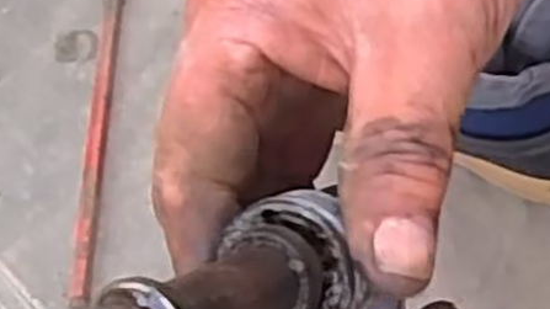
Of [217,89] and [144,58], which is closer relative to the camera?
[217,89]

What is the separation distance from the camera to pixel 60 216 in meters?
0.70

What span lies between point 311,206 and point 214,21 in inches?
1.97

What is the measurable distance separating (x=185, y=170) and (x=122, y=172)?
0.50 meters

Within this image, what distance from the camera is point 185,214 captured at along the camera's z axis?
0.734 ft

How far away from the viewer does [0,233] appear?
2.298ft

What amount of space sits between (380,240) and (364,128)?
25 mm

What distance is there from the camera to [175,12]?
75.6 centimetres

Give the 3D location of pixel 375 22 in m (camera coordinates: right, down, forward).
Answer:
(0.022, -0.029, 0.214)

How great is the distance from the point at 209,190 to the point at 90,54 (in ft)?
1.75

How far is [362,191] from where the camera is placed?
0.683ft

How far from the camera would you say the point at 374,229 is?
0.20 metres

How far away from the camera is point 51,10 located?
75.3cm

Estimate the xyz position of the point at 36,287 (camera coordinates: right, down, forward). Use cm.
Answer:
(-16.9, 9.4, 68.7)

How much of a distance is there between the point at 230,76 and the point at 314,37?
0.071 ft

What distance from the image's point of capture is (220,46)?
0.23 m

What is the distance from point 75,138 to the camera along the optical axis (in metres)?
0.72

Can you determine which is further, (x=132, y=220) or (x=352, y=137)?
(x=132, y=220)

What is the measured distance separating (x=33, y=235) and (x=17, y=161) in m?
0.06

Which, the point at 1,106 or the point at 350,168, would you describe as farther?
the point at 1,106

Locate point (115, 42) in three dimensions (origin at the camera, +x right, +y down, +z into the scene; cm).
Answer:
(-12.1, -8.5, 73.5)
